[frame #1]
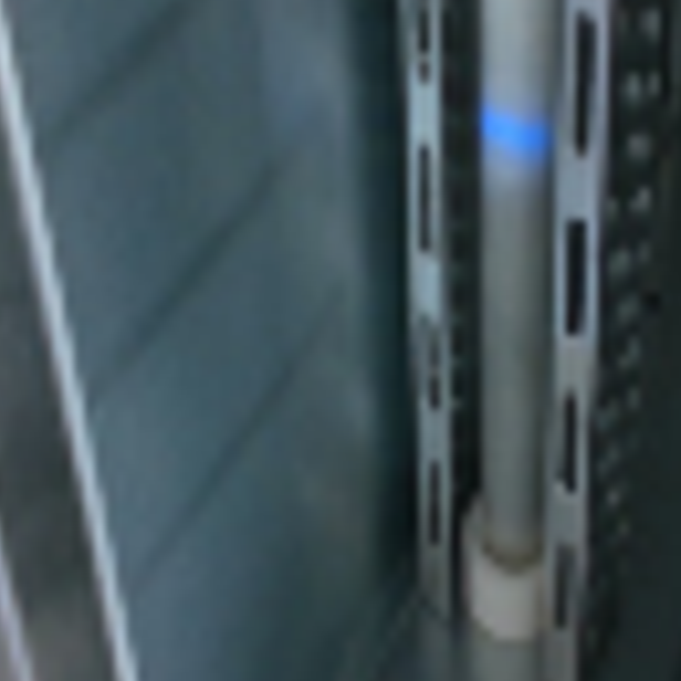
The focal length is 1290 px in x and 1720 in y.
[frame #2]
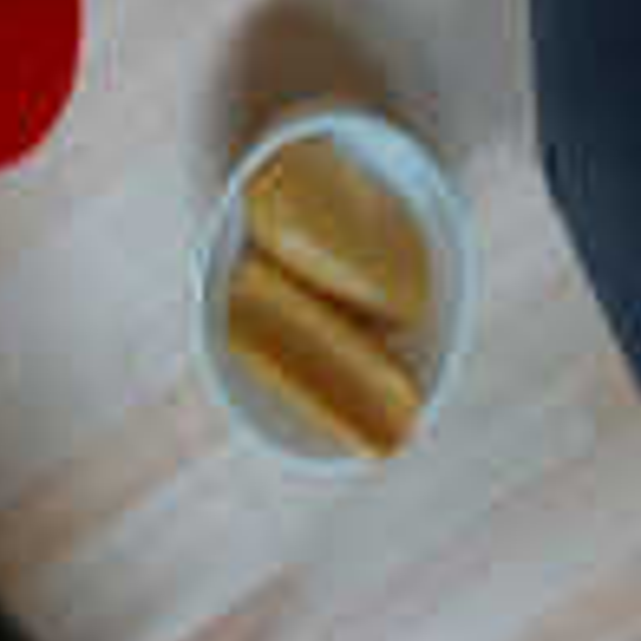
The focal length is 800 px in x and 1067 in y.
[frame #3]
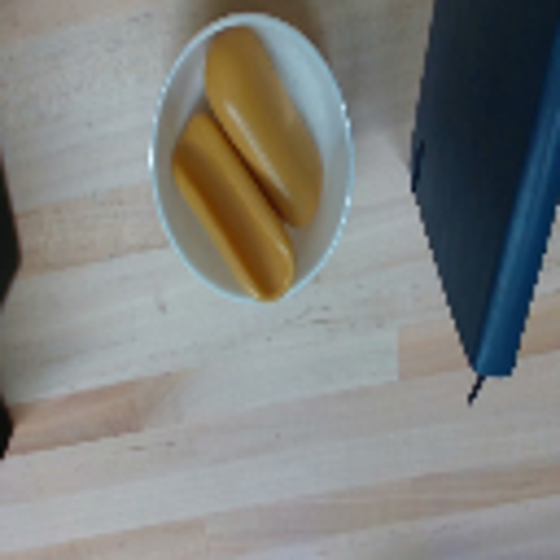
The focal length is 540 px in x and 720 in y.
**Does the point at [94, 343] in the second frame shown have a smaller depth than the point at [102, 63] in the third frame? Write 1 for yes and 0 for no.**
0

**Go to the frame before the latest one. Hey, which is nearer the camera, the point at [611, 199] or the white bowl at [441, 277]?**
point at [611, 199]

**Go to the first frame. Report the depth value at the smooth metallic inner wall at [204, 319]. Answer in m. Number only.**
0.157

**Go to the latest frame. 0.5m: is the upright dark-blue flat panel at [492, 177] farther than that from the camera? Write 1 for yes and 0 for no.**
0

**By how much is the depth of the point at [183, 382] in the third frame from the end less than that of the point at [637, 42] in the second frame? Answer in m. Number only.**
0.072

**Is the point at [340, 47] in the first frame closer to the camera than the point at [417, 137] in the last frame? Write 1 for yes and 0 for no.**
1

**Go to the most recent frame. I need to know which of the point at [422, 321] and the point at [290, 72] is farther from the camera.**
point at [422, 321]

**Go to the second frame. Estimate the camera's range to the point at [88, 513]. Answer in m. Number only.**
0.412

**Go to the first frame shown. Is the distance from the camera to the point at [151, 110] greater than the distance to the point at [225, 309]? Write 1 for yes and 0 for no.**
0

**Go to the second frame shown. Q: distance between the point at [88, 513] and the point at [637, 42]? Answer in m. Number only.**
0.307

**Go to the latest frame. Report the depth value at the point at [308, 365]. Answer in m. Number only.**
0.398

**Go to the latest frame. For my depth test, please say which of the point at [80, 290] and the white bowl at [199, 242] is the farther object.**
point at [80, 290]

